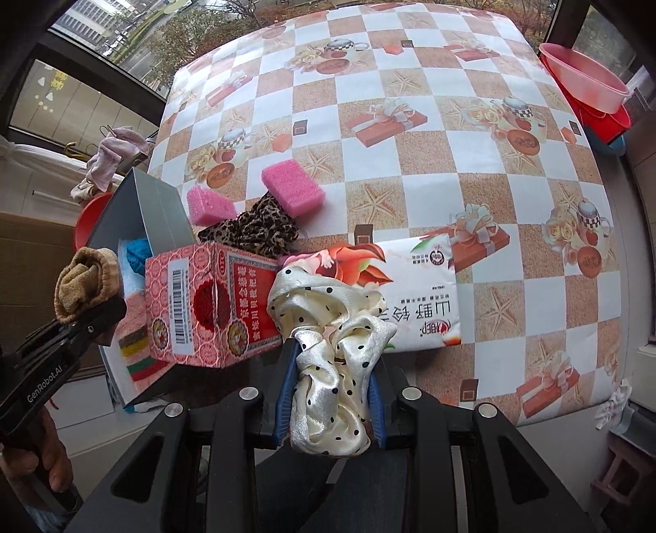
> Depth check: which is nearer the camera, the point at column 334, row 435 or the point at column 231, row 415?
The point at column 231, row 415
> Looking at this photo, what's the depth of the point at column 281, row 357? No need to be exact. Don't use digits.
Four inches
> what depth is the point at column 350, row 254 at
No need to be exact. Don't use digits.
Eight inches
